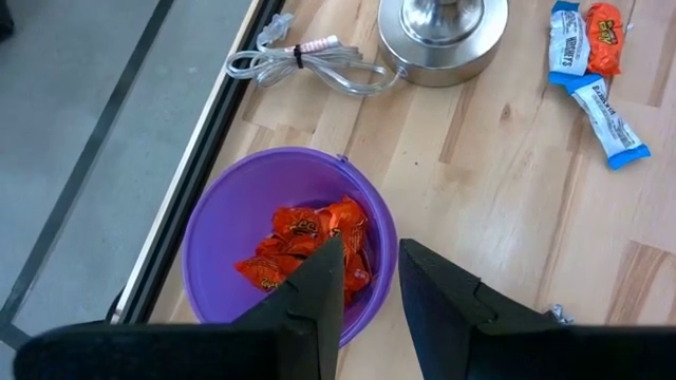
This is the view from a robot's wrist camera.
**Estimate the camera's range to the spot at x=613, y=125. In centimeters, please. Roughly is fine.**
About 30 centimeters.

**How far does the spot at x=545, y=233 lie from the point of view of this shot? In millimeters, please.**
About 310 millimeters.

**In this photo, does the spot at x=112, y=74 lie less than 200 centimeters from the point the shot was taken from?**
Yes.

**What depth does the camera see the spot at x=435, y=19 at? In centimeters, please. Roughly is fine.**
About 32 centimeters.

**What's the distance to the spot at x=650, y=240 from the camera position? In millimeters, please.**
About 295 millimeters.

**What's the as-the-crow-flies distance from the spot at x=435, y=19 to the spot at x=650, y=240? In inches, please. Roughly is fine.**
About 11 inches.

